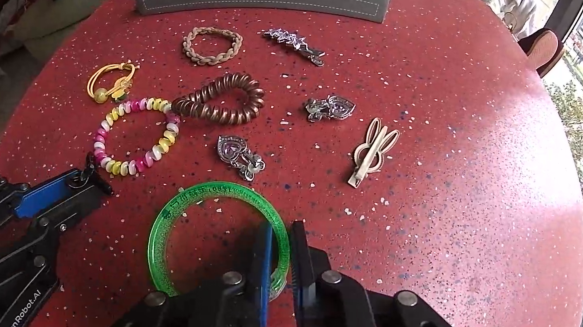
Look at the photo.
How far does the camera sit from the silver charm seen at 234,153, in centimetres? Roughly 14 cm from the viewpoint.
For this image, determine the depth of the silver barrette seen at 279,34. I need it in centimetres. It's roughly 19 cm from the lens.
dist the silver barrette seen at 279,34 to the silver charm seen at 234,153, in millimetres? The distance is about 119 mm.
